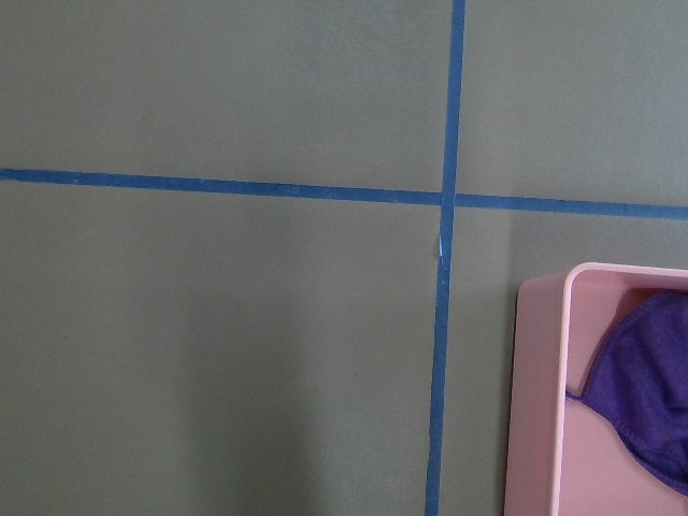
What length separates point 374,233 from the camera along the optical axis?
1.268 ft

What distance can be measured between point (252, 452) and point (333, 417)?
6.8 cm

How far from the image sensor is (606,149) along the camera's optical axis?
390 mm

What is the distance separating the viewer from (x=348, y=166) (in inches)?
15.29

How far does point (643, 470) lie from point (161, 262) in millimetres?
403

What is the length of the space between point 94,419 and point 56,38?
30.0 cm

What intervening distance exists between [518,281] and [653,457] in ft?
0.54

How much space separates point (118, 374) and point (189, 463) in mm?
87

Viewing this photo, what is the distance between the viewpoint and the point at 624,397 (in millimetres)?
373

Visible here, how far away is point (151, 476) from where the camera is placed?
0.38m

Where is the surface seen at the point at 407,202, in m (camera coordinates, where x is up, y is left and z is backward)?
(0.042, -0.049, -0.388)

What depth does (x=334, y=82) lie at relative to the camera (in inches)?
15.38

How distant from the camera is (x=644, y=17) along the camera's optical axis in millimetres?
393

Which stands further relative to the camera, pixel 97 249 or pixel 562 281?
pixel 97 249

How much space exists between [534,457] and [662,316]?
0.488ft

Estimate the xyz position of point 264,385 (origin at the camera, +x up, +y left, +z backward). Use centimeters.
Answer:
(-9.9, 6.2, -38.2)

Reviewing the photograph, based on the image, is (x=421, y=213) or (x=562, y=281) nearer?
(x=562, y=281)

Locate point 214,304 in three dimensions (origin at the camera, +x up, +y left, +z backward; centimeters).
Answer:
(-3.7, 10.1, -38.4)

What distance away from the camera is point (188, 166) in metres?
0.39

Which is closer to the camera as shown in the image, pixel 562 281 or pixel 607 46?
pixel 562 281

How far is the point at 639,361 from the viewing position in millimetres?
371
